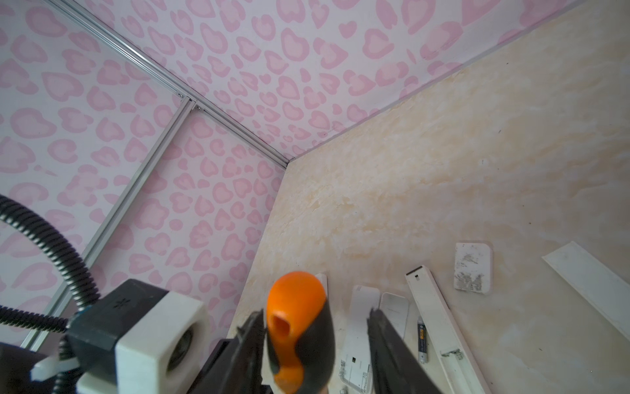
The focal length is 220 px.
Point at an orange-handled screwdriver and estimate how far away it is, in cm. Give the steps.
Position in the image: (300, 333)
Endpoints: (267, 335), (333, 330)
Span in the image = √((333 − 267)² + (335 − 330)²) = 66 px
True span ≈ 2.4 cm
Depth = focal length × true span ÷ span in the image = 220 × 2.4 ÷ 66 = 8.0 cm
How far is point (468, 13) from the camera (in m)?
0.385
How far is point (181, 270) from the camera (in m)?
0.684
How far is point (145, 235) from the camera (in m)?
0.642
